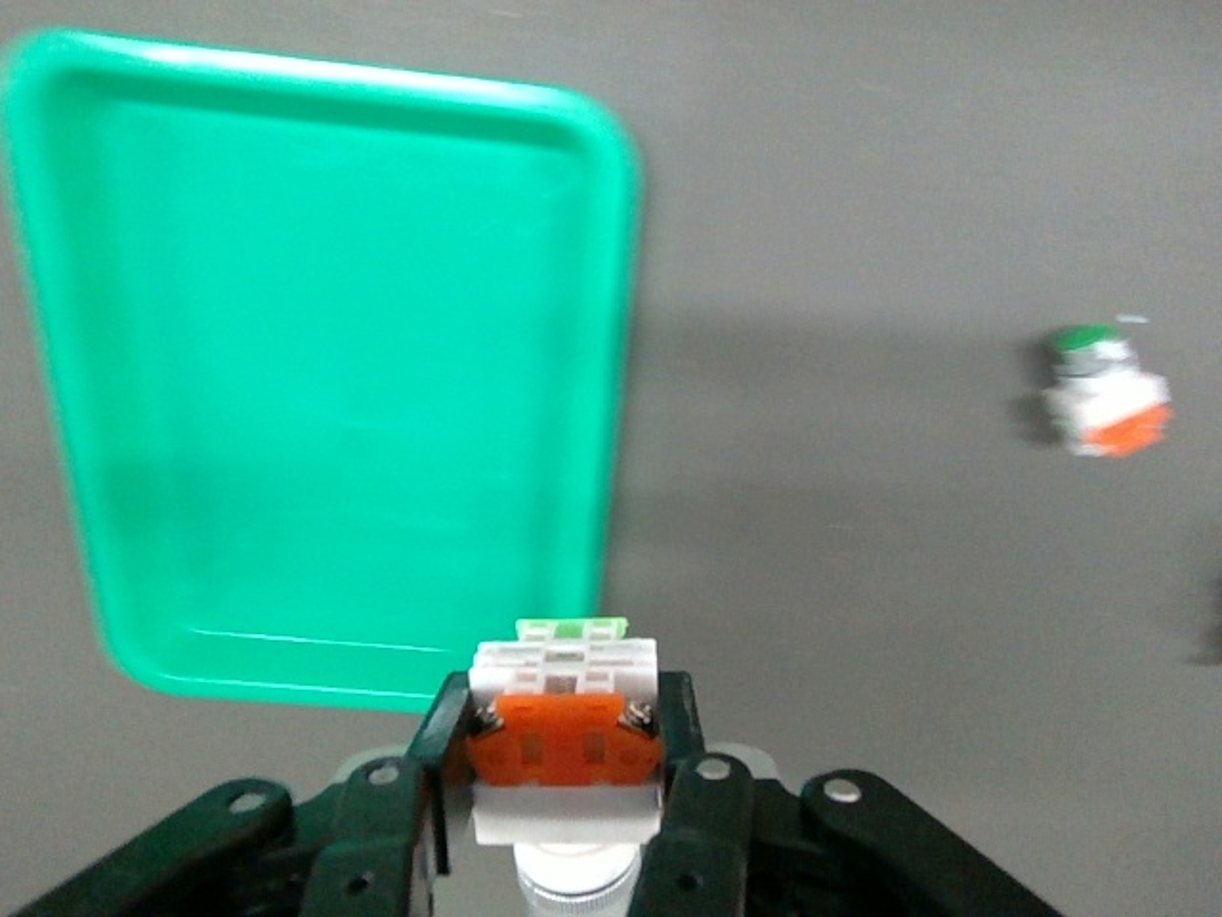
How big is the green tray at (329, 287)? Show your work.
Actual size ≈ 33.4 cm
Edges: (266, 700), (330, 63)
Size in pixels = √((330 - 266)² + (700 - 63)²) = 640 px
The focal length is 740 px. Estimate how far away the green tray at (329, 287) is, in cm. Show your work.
Distance from the camera = focal length × actual size / size in pixels = 740 × 33.4 / 640 = 38.6 cm
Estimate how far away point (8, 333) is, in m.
0.365
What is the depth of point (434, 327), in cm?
36.8
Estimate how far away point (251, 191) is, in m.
0.342
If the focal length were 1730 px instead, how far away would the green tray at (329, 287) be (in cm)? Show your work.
Distance from the camera = focal length × actual size / size in pixels = 1730 × 33.4 / 640 = 90.3 cm
